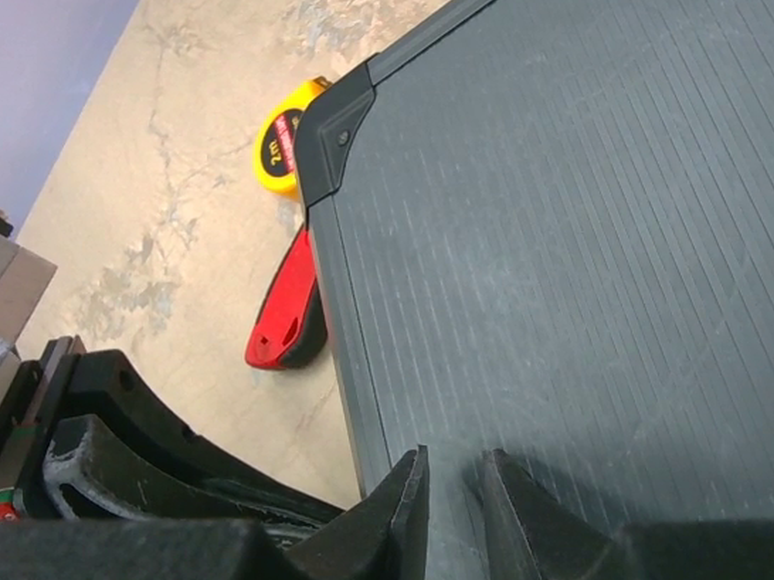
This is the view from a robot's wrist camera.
With respect to the fingers, the yellow tape measure is located on the left.
Measured against the claw, the red utility knife lies left.
The z-distance from the camera to the red utility knife is 317 mm.
